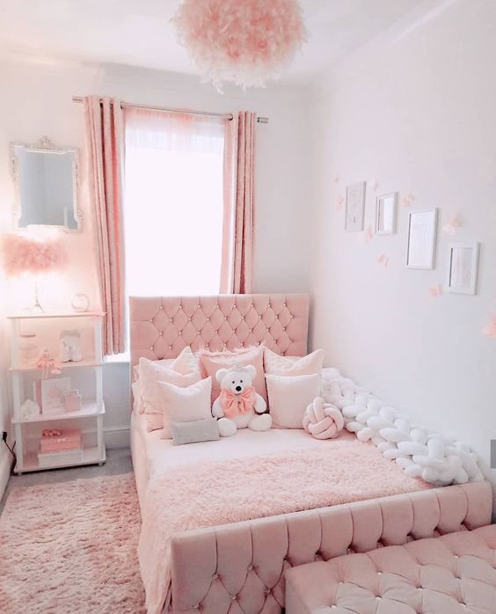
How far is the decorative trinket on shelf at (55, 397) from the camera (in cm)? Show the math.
Edges: (56, 376), (56, 414)
Physical size ≈ 26.3 cm
Size in the image = 414 − 376 = 38 px
Focal length ≈ 460 px
Depth = focal length × physical size / size in the image = 460 × 26.3 / 38 = 318.4 cm
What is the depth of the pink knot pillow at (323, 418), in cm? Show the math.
Edges: (305, 409), (341, 432)
Physical size ≈ 24.8 cm
Size in the image = √((341 − 305)² + (432 − 409)²) = 43 px
Depth = focal length × physical size / size in the image = 460 × 24.8 / 43 = 265.3 cm
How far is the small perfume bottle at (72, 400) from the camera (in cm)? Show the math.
Edges: (72, 388), (72, 412)
Physical size ≈ 16.6 cm
Size in the image = 412 − 388 = 24 px
Depth = focal length × physical size / size in the image = 460 × 16.6 / 24 = 318.2 cm
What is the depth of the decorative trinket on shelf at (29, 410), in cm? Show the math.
Edges: (29, 399), (29, 419)
Physical size ≈ 13.9 cm
Size in the image = 419 − 399 = 20 px
Depth = focal length × physical size / size in the image = 460 × 13.9 / 20 = 319.7 cm
